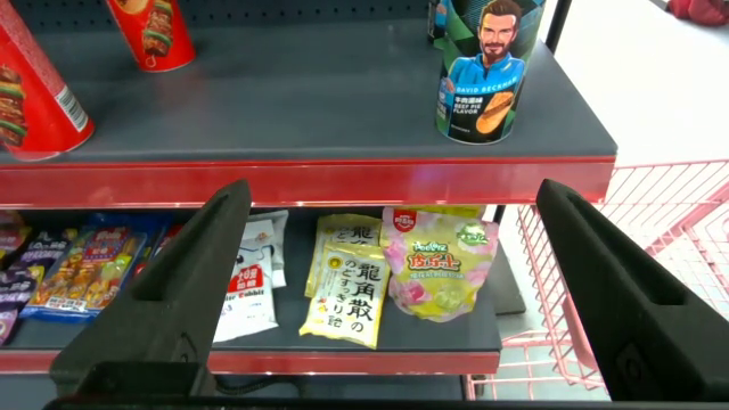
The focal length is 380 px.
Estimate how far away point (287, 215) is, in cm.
80.3
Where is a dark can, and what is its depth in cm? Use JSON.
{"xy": [492, 27], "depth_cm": 24.2}
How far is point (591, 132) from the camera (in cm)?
32.9
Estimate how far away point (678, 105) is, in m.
1.80
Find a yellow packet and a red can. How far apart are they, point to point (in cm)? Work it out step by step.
Yellow packet: at (345, 308), depth: about 67.2 cm
Red can: at (150, 21), depth: about 39.2 cm
Difference in the image plane: about 42.6 cm
Depth difference = 67.2 - 39.2 = 28.0 cm
Total distance = sqrt(difference in the image plane^2 + depth difference^2) = sqrt(42.6^2 + 28.0^2) = 51.0 cm
